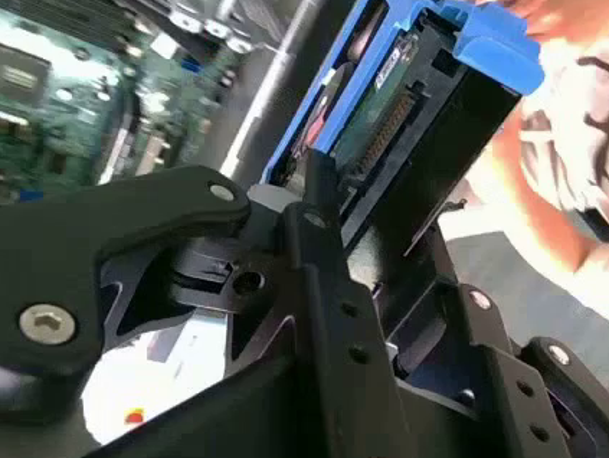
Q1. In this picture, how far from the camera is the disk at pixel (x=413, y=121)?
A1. 13.0 centimeters.

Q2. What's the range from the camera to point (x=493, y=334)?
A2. 11.0 centimeters.

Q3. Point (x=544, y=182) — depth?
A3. 58.7 centimeters.

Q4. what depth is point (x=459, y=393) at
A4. 10.2 centimeters.

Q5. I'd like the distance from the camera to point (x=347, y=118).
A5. 15.6 centimeters.

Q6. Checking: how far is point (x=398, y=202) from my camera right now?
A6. 13.5 centimeters.

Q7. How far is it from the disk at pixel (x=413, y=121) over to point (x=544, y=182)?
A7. 51.0 centimeters.

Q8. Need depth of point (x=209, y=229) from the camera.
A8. 10.2 centimeters.

